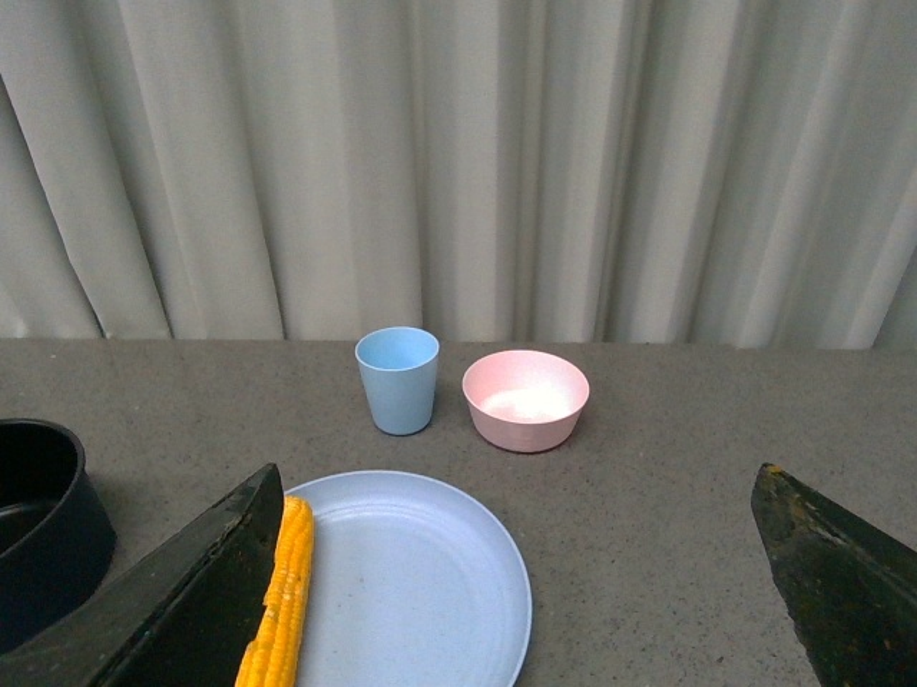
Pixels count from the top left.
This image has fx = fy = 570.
Input: Would lifting the corn located at [272, 654] straight up in the picture leave it on the right side of the image?
1) yes
2) no
Output: 2) no
Input: If a hook dragged the corn located at [272, 654] horizontally until it reached the nearer side edge of the picture, would it move left or right?
1) right
2) left
Output: 2) left
